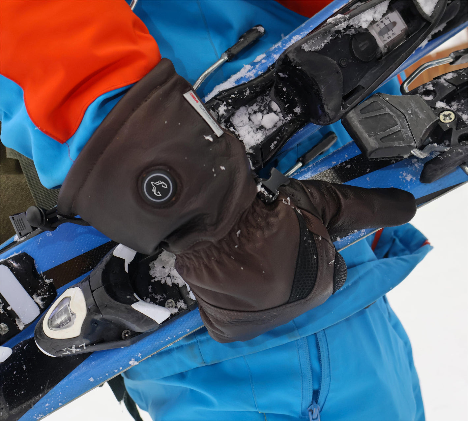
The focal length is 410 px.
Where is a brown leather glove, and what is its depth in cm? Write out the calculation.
Location: (218, 210)
Edge pixels: (91, 140), (344, 281)
Apparent size = √((344 - 91)² + (281 - 140)²) = 290 px
True size ≈ 25.3 cm
Depth = focal length × true size / apparent size = 410 × 25.3 / 290 = 35.8 cm
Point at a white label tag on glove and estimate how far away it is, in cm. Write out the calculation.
Location: (203, 112)
Edge pixels: (187, 92), (221, 134)
Apparent size = √((221 - 187)² + (134 - 92)²) = 54 px
True size ≈ 4.8 cm
Depth = focal length × true size / apparent size = 410 × 4.8 / 54 = 36.4 cm
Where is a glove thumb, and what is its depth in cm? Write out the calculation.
Location: (355, 205)
Edge pixels: (295, 199), (414, 212)
Apparent size = √((414 - 295)² + (212 - 199)²) = 120 px
True size ≈ 12.8 cm
Depth = focal length × true size / apparent size = 410 × 12.8 / 120 = 43.7 cm
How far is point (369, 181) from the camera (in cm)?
51.8
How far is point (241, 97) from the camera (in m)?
0.47
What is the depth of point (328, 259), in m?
0.40
